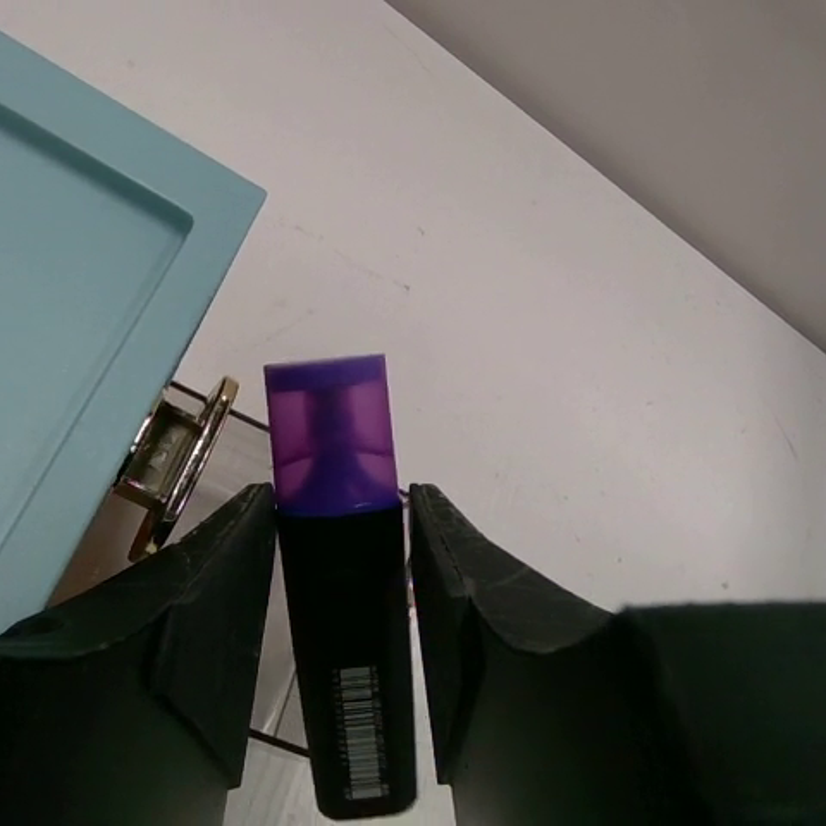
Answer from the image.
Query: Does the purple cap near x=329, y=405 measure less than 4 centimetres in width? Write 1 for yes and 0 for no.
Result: 1
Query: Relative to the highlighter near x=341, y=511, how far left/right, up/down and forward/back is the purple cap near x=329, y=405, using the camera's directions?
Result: left by 0.2 centimetres, up by 2.2 centimetres, forward by 0.1 centimetres
